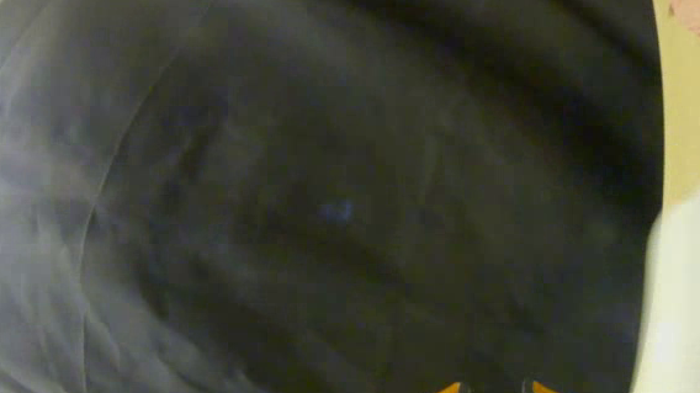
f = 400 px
Can you tell how far the surface at x=424, y=249 is from the camera in inches?

16.7 inches

The surface at x=687, y=219 closer than the surface at x=553, y=145? Answer yes or no.

yes

ok so the surface at x=441, y=364 and the surface at x=337, y=6, which one is further away from the camera in this shot

the surface at x=337, y=6

Tell me if the surface at x=656, y=100 is nearer to the camera than 8 inches. Answer yes or no.

no

From this vantage point, how far off is the surface at x=657, y=80 in inches?

17.9 inches

The surface at x=553, y=145 is how far from the surface at x=337, y=6 in inches?

13.6 inches

